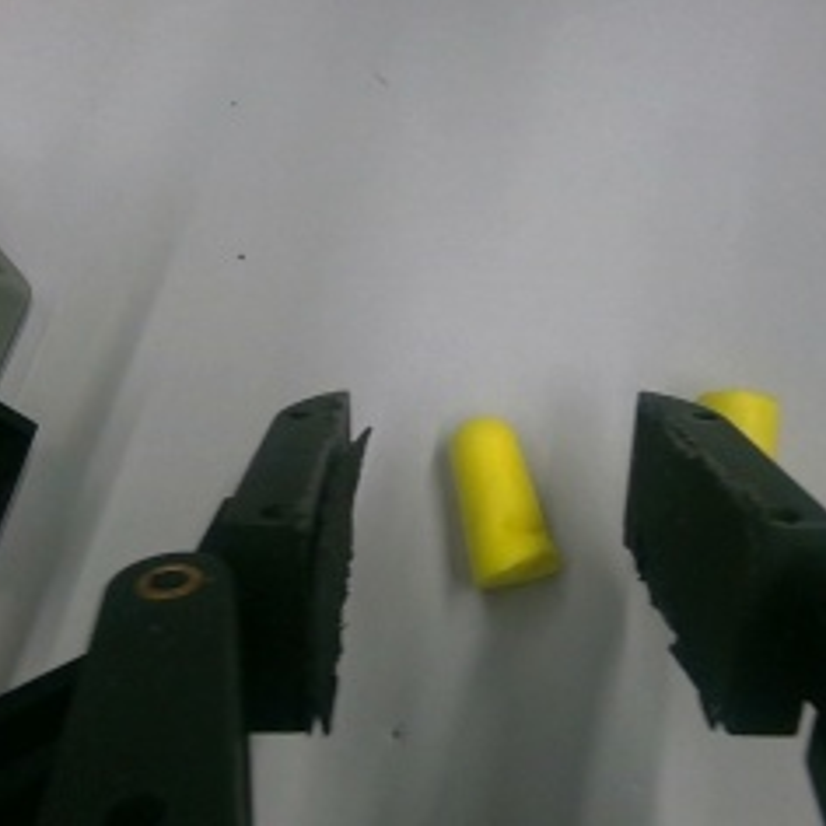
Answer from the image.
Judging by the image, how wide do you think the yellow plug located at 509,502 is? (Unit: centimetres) 1.1 centimetres.
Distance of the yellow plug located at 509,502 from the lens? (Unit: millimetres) 108 millimetres.
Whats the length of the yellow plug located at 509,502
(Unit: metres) 0.025 metres.
